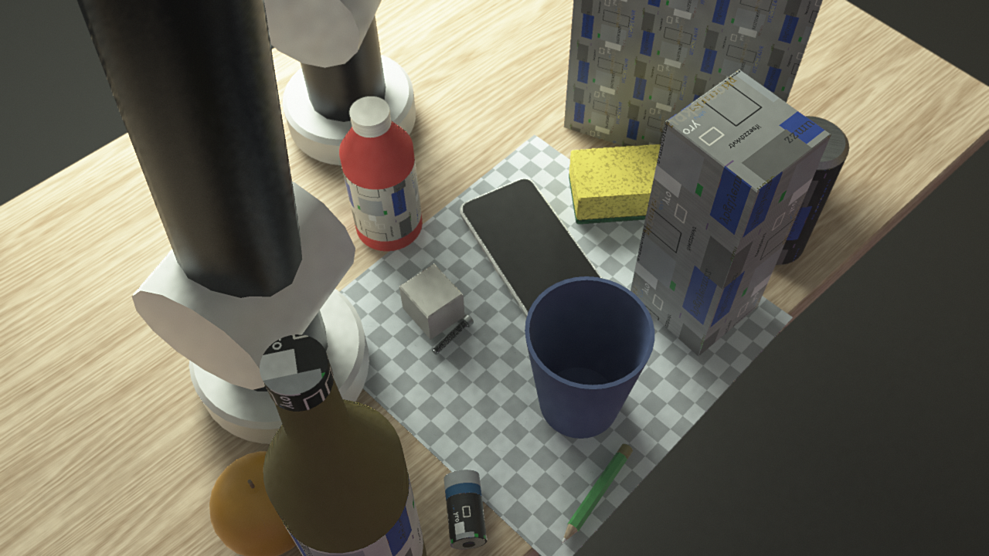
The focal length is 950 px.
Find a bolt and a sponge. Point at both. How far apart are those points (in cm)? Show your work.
Bolt: at (453, 333), depth: about 76.2 cm
Sponge: at (612, 183), depth: about 80.8 cm
Offset in the image plane: about 18.3 cm
Depth offset = 80.8 - 76.2 = 4.6 cm
Straight-line distance = sqrt(offset in the image plane^2 + depth offset^2) = sqrt(18.3^2 + 4.6^2) = 18.9 cm
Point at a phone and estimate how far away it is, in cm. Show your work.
Pixel: (525, 240)
Edge pixels: (493, 265), (561, 221)
Size in pixels = sqrt((561 - 493)^2 + (265 - 221)^2) = 81 px
Physical size: about 7.3 cm
Distance = focal length * physical size / size in pixels = 950 * 7.3 / 81 = 85.6 cm
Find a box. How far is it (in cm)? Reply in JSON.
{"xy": [722, 207], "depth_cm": 61.5}
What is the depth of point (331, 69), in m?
0.798
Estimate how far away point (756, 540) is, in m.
1.381
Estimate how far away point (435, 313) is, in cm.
74.1
